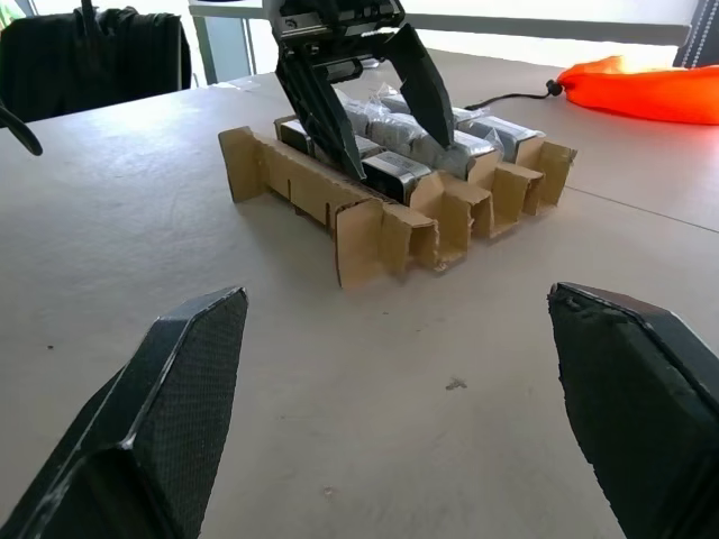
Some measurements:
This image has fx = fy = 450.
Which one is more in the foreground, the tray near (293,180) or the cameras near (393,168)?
The cameras.
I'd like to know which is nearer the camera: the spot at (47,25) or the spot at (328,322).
The spot at (328,322).
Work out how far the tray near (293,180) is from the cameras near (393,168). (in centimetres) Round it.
7cm.
